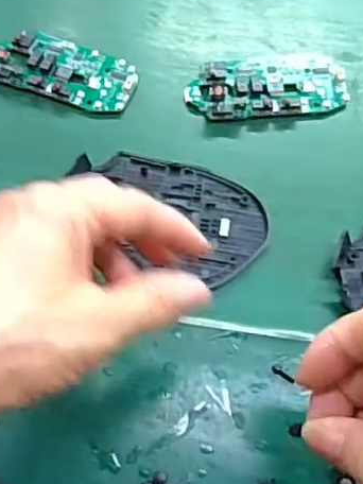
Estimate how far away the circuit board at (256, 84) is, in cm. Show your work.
Edges: (183, 93), (349, 83)
True size ~ 10.4 cm
Size in the image = sqrt((349 - 183)**2 + (93 - 83)**2) = 166 px
Focal length ~ 650 px
Distance from the camera = focal length * true size / size in the image = 650 * 10.4 / 166 = 40.7 cm
